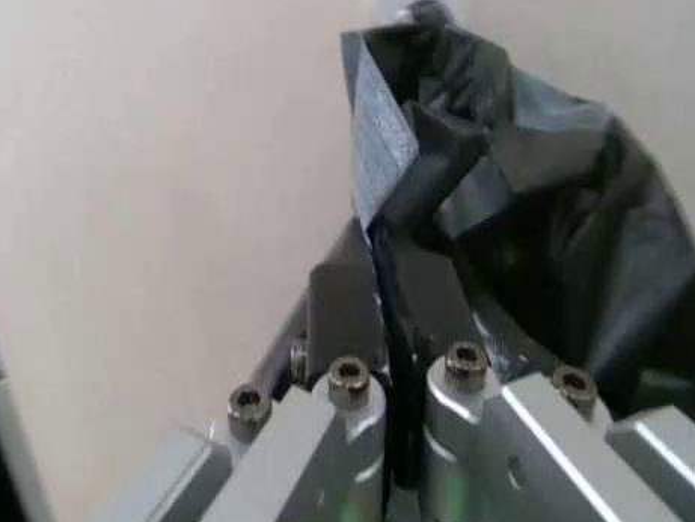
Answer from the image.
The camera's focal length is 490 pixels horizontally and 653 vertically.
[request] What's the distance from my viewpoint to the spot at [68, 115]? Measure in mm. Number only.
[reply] 481
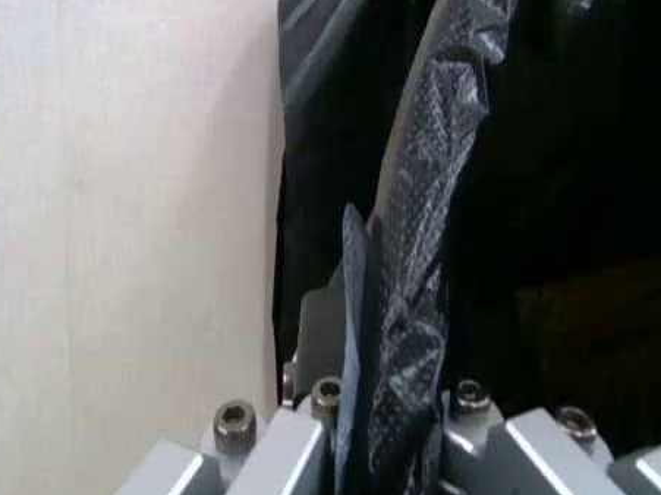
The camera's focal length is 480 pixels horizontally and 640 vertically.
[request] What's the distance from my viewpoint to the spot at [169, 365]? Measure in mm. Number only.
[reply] 419
